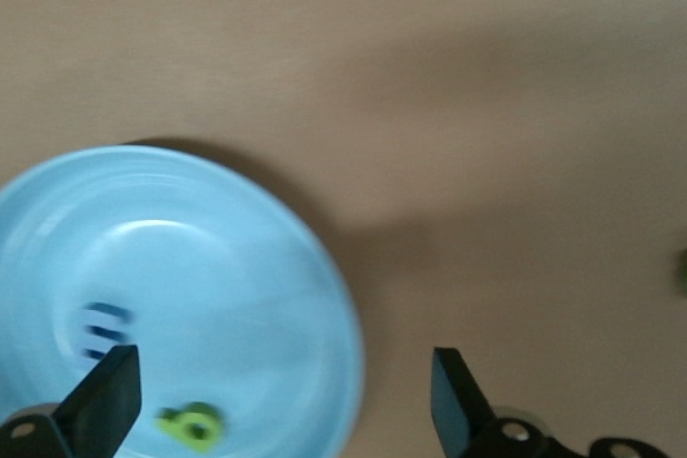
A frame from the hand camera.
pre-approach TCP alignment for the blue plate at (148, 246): 7.1 centimetres left and 2.6 centimetres up
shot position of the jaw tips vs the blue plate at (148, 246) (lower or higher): lower
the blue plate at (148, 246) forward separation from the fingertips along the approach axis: 8.0 centimetres
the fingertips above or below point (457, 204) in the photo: below
